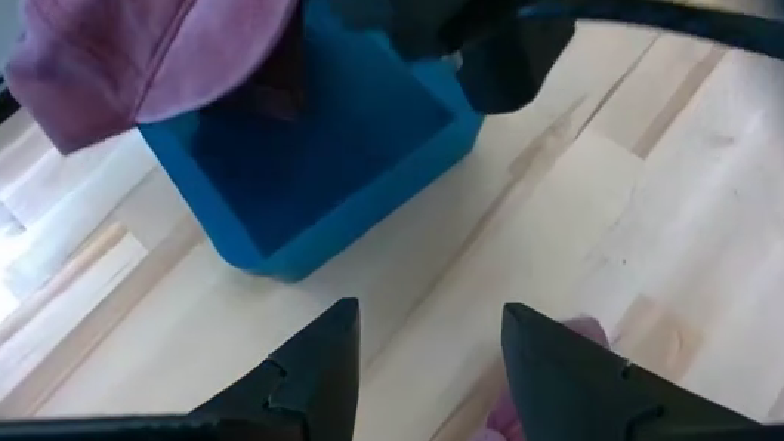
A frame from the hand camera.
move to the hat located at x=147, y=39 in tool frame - Left 5.0 in, up 2.7 in and forward 5.7 in
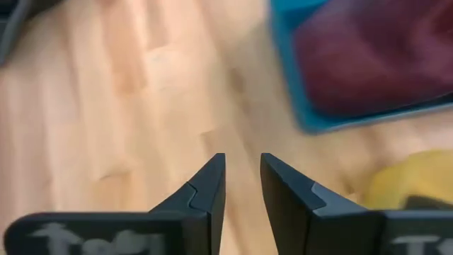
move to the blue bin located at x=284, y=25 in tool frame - Right 2.5 in, up 2.9 in and forward 8.6 in
